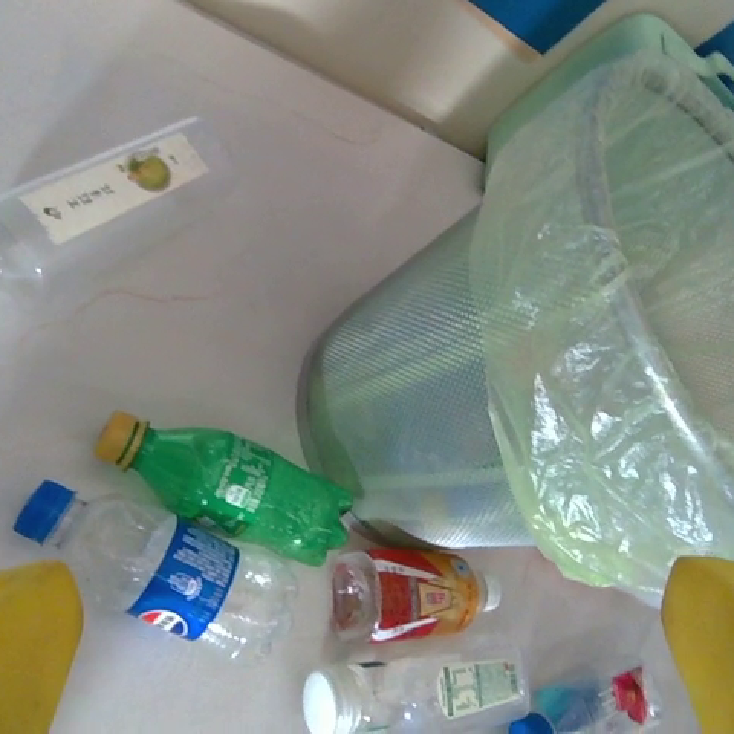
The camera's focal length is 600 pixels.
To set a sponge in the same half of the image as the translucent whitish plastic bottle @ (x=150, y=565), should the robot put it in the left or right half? Left.
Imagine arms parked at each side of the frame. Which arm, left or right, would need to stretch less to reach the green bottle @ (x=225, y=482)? Left.
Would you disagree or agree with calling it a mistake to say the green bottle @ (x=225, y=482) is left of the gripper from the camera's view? Disagree.
